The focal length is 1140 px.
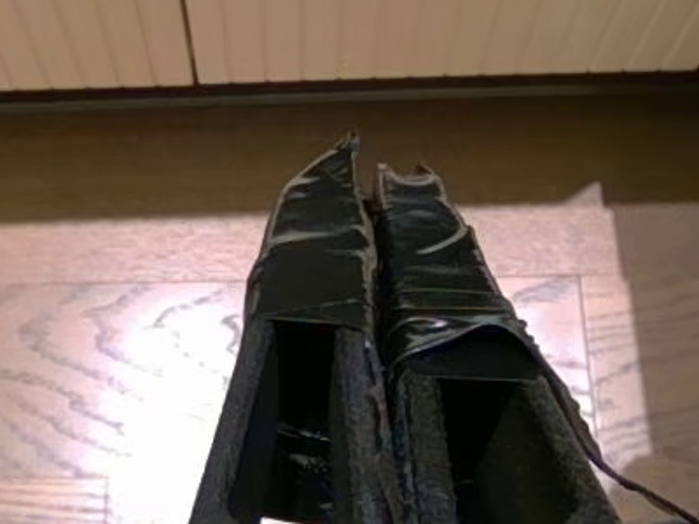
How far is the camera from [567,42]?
2.280ft

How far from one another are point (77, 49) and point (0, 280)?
215mm

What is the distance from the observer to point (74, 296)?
80.5 cm

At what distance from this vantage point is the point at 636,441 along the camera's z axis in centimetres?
78.7

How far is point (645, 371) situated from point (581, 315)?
56 mm

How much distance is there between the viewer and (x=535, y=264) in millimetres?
826

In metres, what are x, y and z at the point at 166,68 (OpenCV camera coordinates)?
(-0.112, -0.116, 0.698)

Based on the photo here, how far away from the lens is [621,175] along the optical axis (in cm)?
85.0

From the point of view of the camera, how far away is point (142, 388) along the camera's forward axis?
2.579 ft

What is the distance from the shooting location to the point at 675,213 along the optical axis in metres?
0.842

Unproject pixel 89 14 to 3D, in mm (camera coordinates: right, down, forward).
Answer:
(-145, -136, 634)

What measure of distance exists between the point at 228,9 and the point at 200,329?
250 mm

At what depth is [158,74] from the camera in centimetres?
70.2

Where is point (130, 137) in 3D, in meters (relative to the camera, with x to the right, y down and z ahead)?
(-0.163, -0.091, 0.844)

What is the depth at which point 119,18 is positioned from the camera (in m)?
0.641
